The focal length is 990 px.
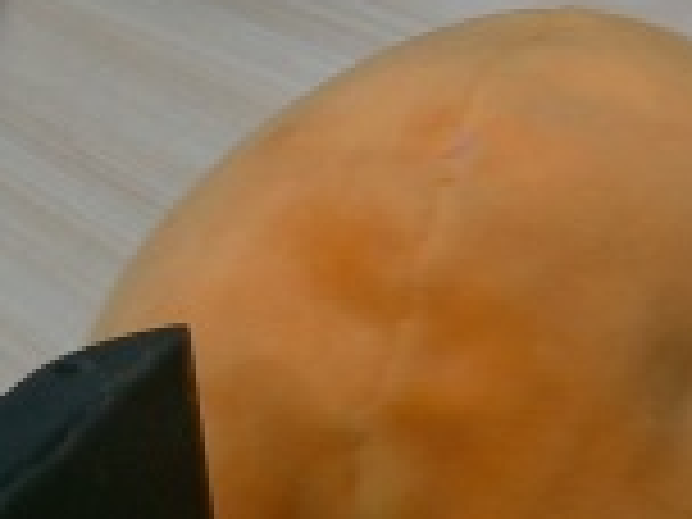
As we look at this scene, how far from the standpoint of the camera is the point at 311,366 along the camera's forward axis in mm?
97

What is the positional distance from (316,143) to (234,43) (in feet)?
0.577

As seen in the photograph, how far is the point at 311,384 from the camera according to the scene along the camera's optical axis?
96 millimetres

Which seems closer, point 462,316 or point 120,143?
point 462,316

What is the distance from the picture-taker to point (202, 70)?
292mm

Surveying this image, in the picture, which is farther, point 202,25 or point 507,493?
point 202,25

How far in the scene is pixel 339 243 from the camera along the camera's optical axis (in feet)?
0.381

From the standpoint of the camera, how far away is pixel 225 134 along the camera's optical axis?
276mm

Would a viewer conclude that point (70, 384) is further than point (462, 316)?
No

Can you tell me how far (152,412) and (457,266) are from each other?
1.52 inches

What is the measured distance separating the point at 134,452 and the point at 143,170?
20.4cm

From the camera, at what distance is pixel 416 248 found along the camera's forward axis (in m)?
0.111

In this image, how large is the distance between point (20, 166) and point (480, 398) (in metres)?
0.220

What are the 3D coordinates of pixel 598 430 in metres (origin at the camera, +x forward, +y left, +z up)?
(0.101, -0.026, -0.018)

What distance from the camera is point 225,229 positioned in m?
0.112

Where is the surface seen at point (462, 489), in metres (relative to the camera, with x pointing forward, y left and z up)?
(0.101, -0.012, -0.024)

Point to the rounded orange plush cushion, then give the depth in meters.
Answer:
[539, 434], 0.101 meters

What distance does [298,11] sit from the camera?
294 millimetres
